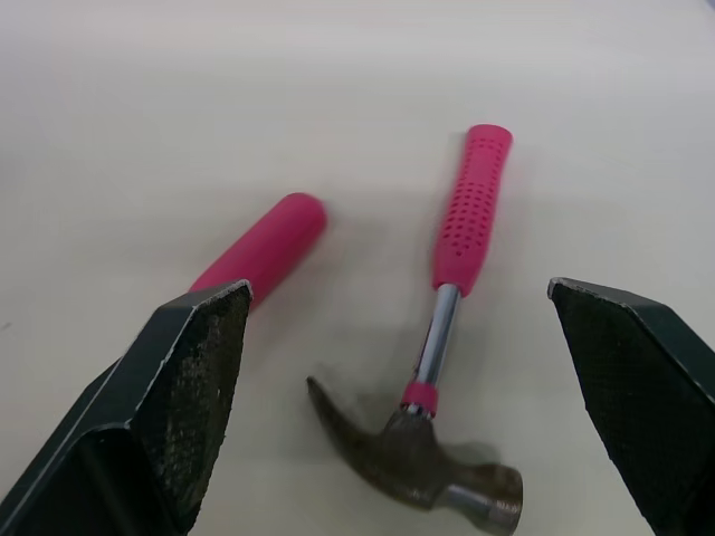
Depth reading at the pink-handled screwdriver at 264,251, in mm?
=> 162 millimetres.
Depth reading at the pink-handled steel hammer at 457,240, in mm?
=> 175 millimetres.
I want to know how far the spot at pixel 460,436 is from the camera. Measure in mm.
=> 137 millimetres.
